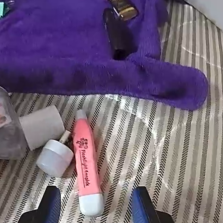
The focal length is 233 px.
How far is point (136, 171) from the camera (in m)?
0.17
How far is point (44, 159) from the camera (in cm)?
16.7
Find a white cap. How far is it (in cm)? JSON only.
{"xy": [92, 205], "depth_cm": 15.3}
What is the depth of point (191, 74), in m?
0.17
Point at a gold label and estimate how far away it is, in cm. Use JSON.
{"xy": [121, 3], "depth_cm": 26.1}
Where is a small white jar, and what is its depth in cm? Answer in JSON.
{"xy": [55, 156], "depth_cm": 16.7}
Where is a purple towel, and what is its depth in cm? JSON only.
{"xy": [54, 47], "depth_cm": 25.1}
